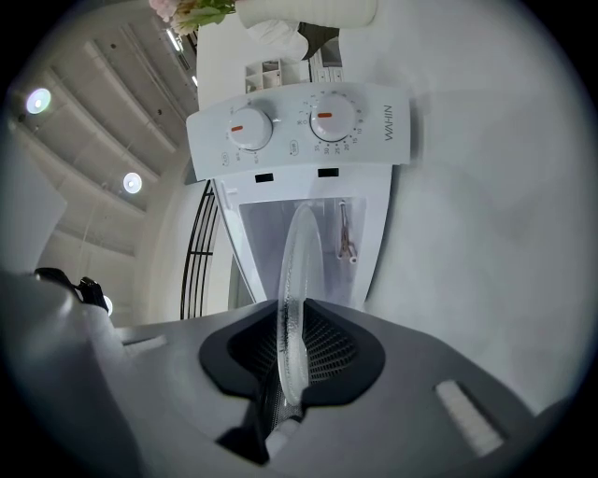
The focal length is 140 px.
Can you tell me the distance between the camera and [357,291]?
0.834 feet

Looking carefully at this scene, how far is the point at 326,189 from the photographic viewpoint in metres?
0.163

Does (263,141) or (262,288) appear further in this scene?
(262,288)

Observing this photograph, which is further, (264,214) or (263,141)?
(264,214)

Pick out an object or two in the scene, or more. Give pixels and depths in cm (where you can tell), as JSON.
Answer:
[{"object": "turntable plate", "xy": [301, 272]}, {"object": "control panel", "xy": [299, 140], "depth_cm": 11.3}]

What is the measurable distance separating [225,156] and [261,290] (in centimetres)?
23.2

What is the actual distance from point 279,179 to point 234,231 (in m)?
0.104

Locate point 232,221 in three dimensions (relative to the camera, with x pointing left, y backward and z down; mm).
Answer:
(99, -192, -23)

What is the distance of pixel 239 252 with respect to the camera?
0.219 m

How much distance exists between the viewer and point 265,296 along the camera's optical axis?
0.878ft

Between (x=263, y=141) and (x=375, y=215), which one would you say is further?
(x=375, y=215)

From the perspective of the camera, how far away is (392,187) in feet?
0.564

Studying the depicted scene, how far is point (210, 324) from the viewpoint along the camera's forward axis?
0.213 feet

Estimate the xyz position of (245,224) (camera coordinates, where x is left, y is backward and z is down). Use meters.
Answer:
(0.081, -0.198, -0.019)

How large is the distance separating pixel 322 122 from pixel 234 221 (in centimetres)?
16.4

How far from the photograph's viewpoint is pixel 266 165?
0.412 ft

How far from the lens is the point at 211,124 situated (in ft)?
0.341

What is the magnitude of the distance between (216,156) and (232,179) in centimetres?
4.3
